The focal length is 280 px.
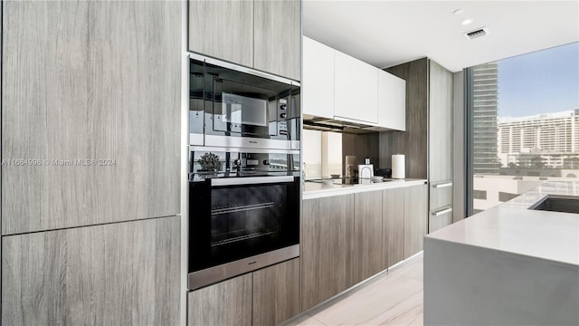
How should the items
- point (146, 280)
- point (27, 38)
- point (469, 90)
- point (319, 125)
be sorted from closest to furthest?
point (27, 38), point (146, 280), point (319, 125), point (469, 90)

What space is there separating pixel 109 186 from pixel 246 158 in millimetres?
709

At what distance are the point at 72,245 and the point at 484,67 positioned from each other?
180 inches

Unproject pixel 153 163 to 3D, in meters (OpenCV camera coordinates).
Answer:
(-0.64, 0.00, 1.31)

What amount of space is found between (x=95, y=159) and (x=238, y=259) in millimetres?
884

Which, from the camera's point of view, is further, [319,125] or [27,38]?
[319,125]

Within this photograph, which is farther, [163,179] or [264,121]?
[264,121]

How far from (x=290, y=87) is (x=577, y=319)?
1.66 m

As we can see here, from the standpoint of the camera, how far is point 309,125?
9.10 feet

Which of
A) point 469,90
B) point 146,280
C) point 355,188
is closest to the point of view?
point 146,280

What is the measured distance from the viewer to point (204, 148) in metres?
1.48

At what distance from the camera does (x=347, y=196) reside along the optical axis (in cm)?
224

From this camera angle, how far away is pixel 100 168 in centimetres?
117

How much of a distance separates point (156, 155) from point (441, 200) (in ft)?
11.3

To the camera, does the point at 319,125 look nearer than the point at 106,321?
No

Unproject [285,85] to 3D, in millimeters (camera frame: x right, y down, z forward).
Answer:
(-27, -516, 1854)

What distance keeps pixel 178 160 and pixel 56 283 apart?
2.20ft

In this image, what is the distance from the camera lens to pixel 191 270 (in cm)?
142

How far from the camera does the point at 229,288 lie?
1.55m

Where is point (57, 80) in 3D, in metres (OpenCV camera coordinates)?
(-0.90, -0.32, 1.07)

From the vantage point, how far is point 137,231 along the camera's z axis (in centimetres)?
127

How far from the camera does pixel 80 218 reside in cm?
112

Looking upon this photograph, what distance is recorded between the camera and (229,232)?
159cm
